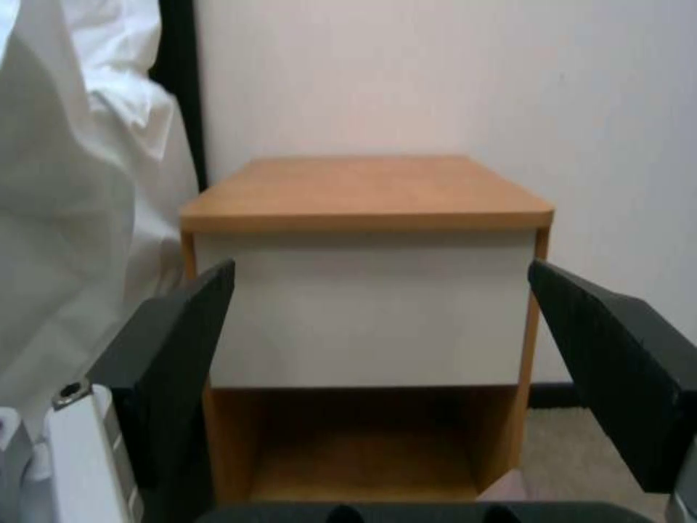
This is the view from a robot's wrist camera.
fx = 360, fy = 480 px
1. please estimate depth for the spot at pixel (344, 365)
About 0.406 m.
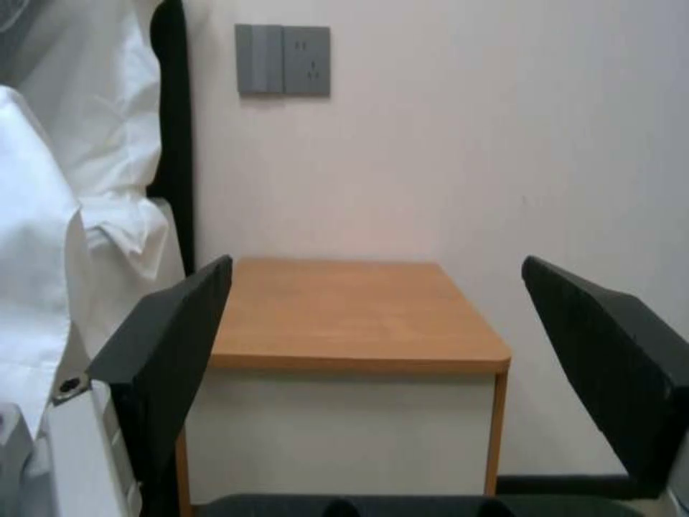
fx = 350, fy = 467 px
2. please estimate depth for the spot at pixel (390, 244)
About 0.717 m.
